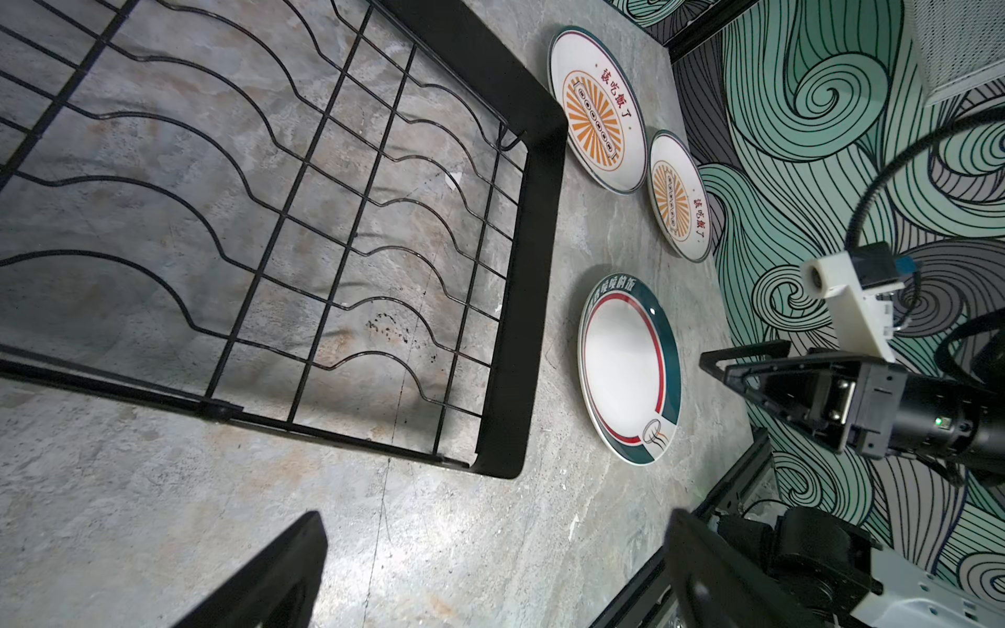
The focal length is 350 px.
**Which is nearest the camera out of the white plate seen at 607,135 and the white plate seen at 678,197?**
the white plate seen at 607,135

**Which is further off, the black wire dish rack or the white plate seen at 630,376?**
the white plate

